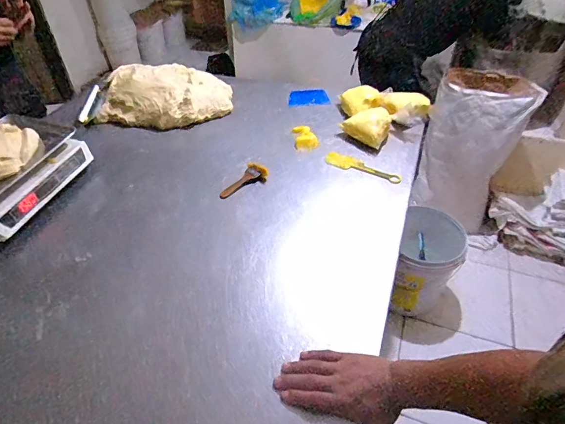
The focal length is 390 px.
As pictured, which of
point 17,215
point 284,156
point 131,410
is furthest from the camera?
point 284,156

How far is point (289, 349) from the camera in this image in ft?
2.11

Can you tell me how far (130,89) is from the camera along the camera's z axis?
109.8cm

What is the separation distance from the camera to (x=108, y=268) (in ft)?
2.46

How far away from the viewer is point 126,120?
110.5cm

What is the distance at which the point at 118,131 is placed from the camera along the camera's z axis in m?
1.11

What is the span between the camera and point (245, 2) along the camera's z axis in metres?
2.11

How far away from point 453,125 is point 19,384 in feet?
5.37

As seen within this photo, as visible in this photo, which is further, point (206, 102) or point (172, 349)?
point (206, 102)

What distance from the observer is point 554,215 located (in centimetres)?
167.3

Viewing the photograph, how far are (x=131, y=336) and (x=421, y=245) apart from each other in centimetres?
115.1

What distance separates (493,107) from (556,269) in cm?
78.8

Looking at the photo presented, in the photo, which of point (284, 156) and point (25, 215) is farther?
point (284, 156)

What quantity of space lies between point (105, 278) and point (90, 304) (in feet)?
0.20

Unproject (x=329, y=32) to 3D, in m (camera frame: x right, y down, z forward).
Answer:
(0.227, -0.891, 1.961)

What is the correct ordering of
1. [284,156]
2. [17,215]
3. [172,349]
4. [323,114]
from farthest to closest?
[323,114] > [284,156] > [17,215] > [172,349]

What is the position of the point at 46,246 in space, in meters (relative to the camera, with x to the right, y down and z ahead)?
(-0.497, 0.073, 0.782)

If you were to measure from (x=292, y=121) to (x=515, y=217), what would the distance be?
1115 mm

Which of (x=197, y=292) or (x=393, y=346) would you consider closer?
(x=197, y=292)

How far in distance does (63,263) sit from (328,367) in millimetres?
551

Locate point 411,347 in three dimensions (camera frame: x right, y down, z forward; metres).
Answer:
(0.488, 0.516, 1.538)

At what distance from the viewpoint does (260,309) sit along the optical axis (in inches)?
27.37

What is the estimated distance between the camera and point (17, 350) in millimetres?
609
